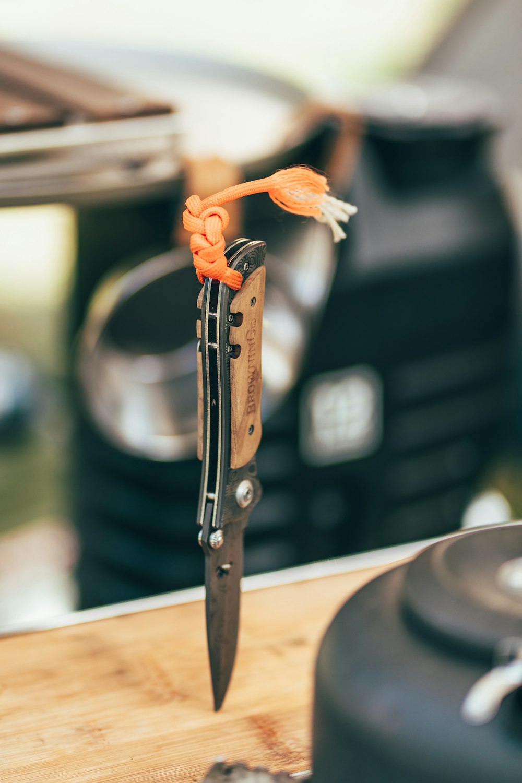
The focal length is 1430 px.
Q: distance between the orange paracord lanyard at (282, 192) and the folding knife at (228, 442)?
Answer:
~8.1 centimetres
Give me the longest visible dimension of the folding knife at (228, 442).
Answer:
~15.0 centimetres
